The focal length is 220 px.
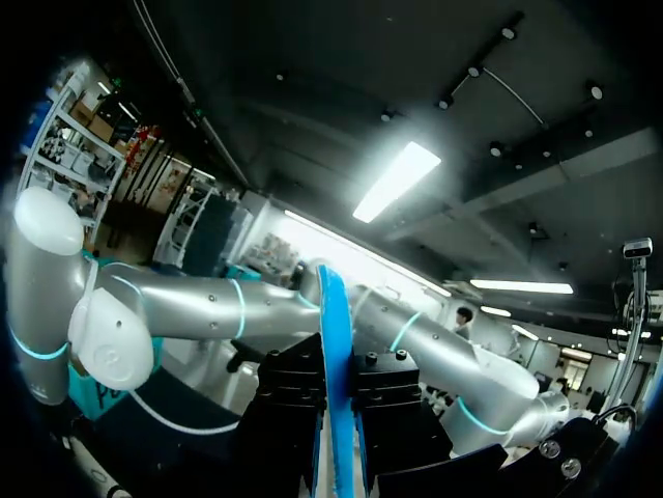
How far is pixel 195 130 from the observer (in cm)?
358.3

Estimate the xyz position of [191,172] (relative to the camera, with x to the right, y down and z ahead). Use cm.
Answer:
(-335.4, -188.1, 393.2)

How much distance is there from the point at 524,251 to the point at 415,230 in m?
2.09

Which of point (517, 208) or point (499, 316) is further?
point (499, 316)

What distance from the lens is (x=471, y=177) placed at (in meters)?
2.24

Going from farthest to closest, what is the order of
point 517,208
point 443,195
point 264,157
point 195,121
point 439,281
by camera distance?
point 439,281 → point 264,157 → point 195,121 → point 443,195 → point 517,208

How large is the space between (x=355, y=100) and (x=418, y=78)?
0.86 metres

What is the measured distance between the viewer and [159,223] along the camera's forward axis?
3.59 m

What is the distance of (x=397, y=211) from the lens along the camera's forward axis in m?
3.89

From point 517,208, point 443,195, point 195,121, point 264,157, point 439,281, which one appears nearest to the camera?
point 517,208

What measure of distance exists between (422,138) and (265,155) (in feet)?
11.09

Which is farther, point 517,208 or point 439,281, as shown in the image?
point 439,281

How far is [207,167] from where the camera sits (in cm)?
431.3

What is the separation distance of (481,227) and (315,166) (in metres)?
3.10

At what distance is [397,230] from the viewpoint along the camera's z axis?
4261 millimetres

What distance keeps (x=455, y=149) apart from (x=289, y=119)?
243.2 centimetres

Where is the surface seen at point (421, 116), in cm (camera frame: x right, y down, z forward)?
(90.0, -149.5, 190.4)

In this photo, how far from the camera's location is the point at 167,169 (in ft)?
11.27

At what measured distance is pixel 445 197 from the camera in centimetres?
279.2

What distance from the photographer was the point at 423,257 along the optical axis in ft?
16.32

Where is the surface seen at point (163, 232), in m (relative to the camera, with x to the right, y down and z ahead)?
(-3.753, -0.477, 3.590)

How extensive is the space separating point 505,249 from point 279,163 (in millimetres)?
4769

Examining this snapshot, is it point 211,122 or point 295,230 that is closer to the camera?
point 211,122
